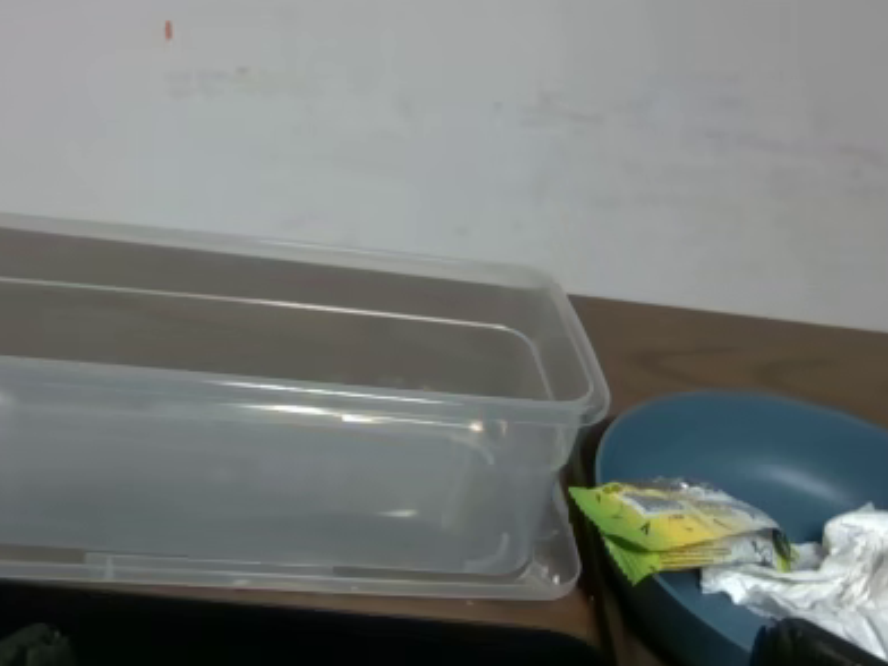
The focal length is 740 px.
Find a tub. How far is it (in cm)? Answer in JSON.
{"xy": [182, 424], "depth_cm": 27.5}
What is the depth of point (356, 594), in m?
0.317
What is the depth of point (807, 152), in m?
0.549
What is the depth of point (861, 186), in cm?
55.9
